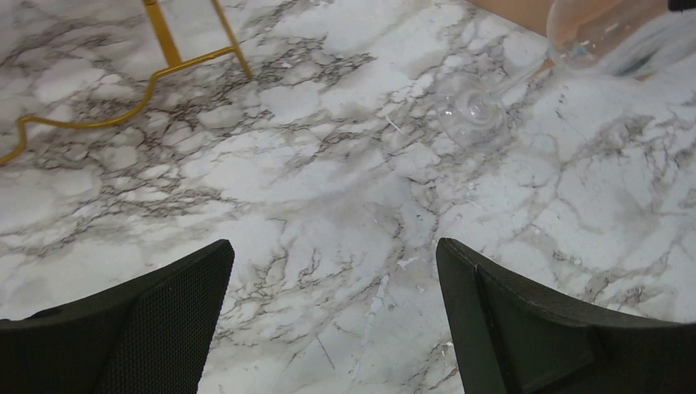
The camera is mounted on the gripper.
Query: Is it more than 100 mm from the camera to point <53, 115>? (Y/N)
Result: Y
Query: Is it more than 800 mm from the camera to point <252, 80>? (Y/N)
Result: N
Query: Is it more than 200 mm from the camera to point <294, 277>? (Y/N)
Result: Y
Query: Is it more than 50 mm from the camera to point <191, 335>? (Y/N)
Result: Y
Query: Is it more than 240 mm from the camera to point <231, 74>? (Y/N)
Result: Y
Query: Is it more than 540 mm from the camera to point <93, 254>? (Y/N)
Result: N
